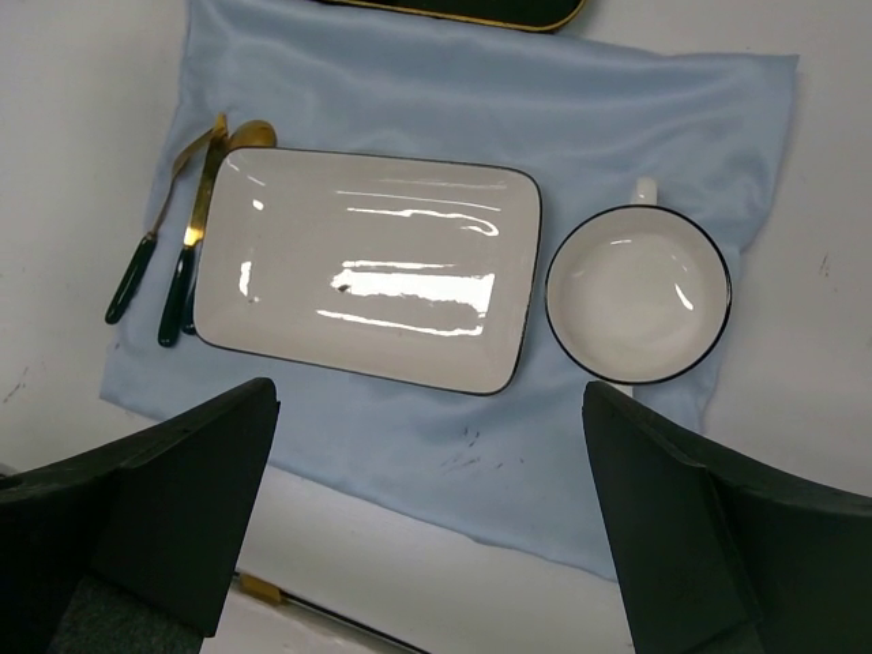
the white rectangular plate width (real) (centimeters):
15.3
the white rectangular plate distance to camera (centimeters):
38.9
